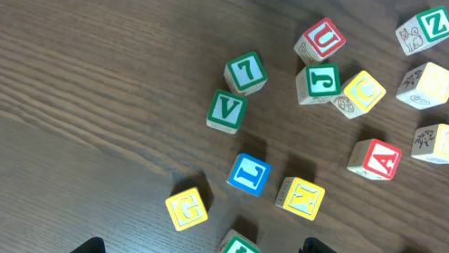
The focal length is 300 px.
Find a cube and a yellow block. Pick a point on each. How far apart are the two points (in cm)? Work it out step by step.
Cube: pixel (428, 28), depth: about 27.2 cm
Yellow block: pixel (186, 209), depth: about 25.9 cm
Gap in the image plane: about 28.0 cm
Depth gap = 27.2 - 25.9 = 1.3 cm
Distance = sqrt(gap in the image plane^2 + depth gap^2) = sqrt(28.0^2 + 1.3^2) = 28.0 cm
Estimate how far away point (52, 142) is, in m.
0.295
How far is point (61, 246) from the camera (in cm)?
28.6
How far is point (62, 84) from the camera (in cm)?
30.0
